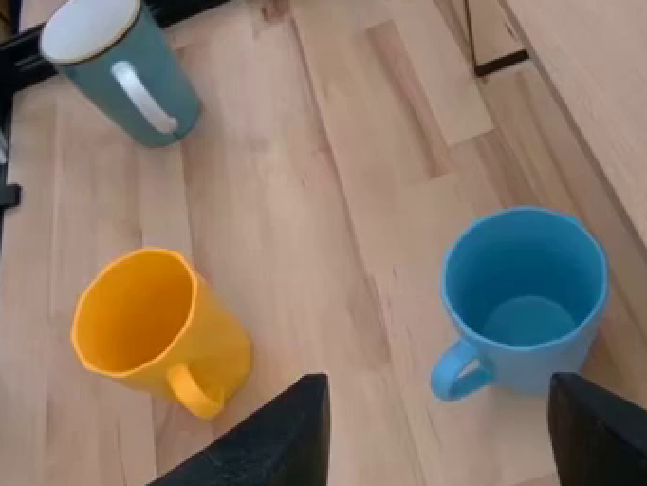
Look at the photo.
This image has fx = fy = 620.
How far do the fingertips need to slide left or right to match up with the blue mug at pixel x=526, y=266? Answer in cm.
Looks like 7.7 cm to the right.
12 cm forward along the gripper axis — would that still leave it short of the blue mug at pixel x=526, y=266?
Yes.
